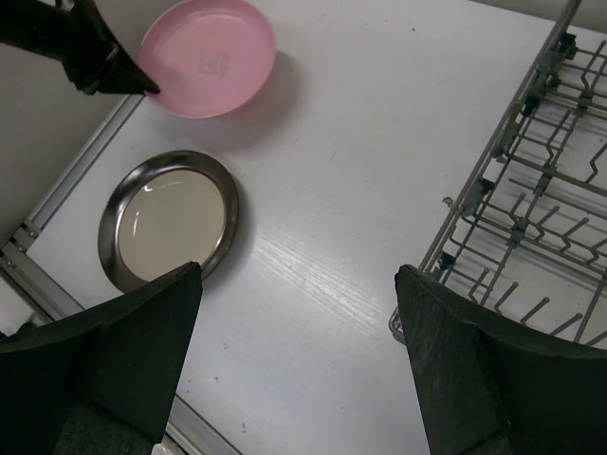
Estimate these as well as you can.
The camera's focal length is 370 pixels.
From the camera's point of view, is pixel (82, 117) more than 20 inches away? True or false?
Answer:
true
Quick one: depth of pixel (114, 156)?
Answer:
24.7 inches
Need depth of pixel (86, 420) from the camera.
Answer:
3.0 inches
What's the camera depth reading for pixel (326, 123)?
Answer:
21.5 inches
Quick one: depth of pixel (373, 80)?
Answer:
21.7 inches
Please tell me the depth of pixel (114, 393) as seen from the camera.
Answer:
3.3 inches
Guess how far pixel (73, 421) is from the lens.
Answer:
2.8 inches
